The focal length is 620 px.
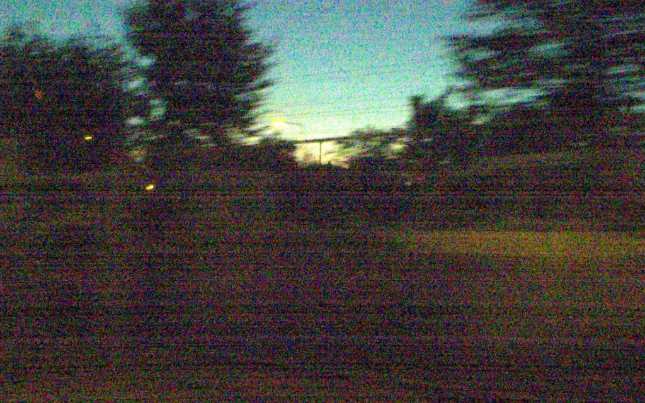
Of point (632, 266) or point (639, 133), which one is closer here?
point (632, 266)

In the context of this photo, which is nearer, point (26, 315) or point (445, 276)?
point (445, 276)

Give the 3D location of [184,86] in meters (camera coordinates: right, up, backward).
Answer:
(-5.18, 4.14, -22.99)

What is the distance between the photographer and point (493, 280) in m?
4.64

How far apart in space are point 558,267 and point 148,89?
828 inches

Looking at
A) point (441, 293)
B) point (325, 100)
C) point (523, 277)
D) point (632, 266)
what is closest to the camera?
point (632, 266)

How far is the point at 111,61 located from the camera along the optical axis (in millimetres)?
24686

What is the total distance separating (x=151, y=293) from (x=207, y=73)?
47.0 feet

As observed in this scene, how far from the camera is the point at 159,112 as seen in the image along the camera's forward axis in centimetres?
2356

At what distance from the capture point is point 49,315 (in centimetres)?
677

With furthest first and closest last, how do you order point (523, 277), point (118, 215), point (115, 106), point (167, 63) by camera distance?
point (115, 106) → point (167, 63) → point (118, 215) → point (523, 277)

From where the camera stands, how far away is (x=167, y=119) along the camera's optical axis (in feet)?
73.0

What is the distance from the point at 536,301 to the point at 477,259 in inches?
21.5

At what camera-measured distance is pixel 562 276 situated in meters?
4.48

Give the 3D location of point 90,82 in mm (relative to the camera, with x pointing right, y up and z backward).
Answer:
(-8612, 4233, -22624)

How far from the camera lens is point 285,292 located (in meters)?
5.37

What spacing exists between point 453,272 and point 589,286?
1005 millimetres

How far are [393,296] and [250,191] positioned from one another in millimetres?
14568

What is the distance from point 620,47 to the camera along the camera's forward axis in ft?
48.4

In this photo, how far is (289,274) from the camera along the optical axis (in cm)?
531

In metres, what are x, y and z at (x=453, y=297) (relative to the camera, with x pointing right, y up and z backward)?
(0.98, -0.69, -4.66)

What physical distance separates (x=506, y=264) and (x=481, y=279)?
23 cm

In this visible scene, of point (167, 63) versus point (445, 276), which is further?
point (167, 63)
